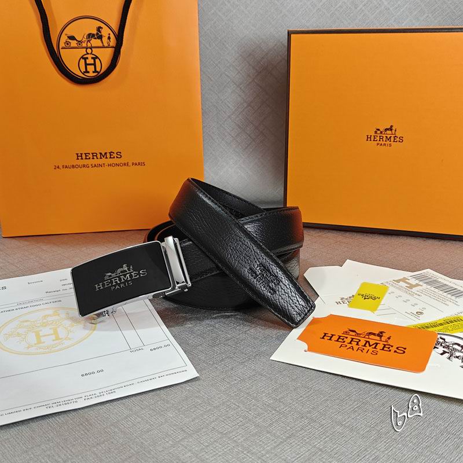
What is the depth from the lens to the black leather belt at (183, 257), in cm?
45.7
